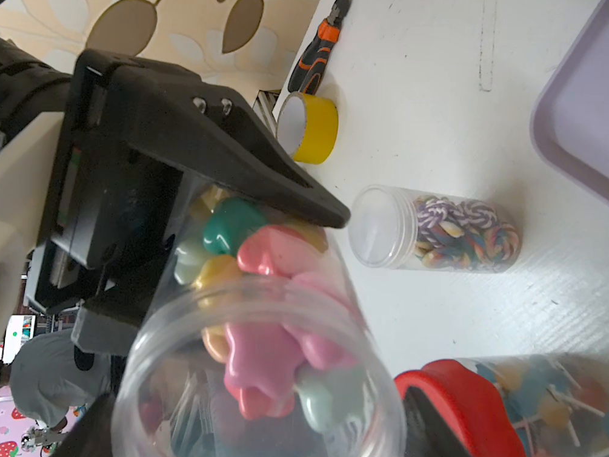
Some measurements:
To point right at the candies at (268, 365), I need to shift 5 mm right and 10 mm up.
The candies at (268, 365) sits 95 mm from the camera.
